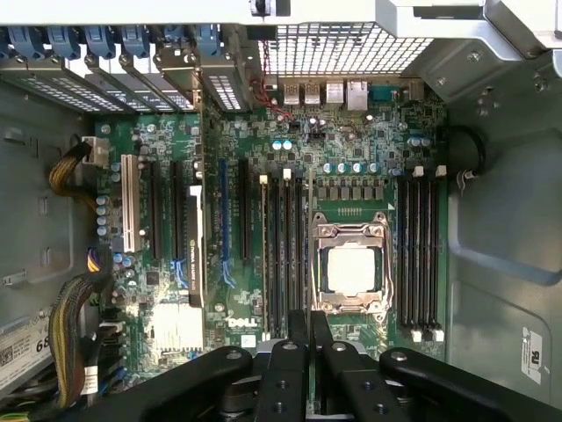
Can you measure the CPU socket at [351, 268] to point [514, 53]?
(a) 34.5 cm
(b) 19.7 cm
b

Is point [514, 53] located more distant from the camera compared to the CPU socket at [351, 268]?
(a) No
(b) Yes
a

What distance is point [190, 340] from the camera at?
(a) 66.8 cm
(b) 299.8 cm
(c) 31.5 cm
(d) 141.5 cm
c

